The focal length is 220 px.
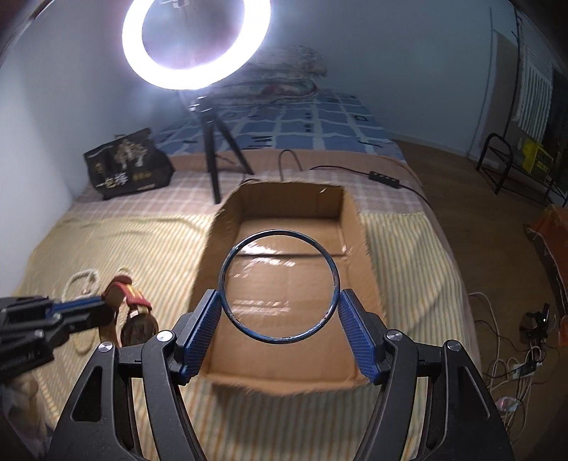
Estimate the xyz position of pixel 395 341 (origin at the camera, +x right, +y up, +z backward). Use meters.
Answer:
(0.045, -0.041, -0.069)

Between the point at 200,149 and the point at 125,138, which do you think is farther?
the point at 200,149

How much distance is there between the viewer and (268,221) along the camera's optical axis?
1.108ft

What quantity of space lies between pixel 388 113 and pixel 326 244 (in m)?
1.527

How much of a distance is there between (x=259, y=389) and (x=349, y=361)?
106 millimetres

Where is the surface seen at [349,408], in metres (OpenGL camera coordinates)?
(0.070, -0.173, -0.161)

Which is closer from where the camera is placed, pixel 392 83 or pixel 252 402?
pixel 252 402

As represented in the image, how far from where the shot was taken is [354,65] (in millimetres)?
1069

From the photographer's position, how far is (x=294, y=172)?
0.448m

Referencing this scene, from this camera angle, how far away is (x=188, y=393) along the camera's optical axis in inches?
6.96

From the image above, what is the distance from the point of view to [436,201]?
2.946 ft

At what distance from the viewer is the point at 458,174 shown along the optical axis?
109.3 centimetres

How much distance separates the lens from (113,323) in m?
0.122

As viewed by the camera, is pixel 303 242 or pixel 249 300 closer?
pixel 249 300

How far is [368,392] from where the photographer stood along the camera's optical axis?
0.170m

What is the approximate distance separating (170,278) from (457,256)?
0.955 metres

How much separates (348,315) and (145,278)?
300 millimetres
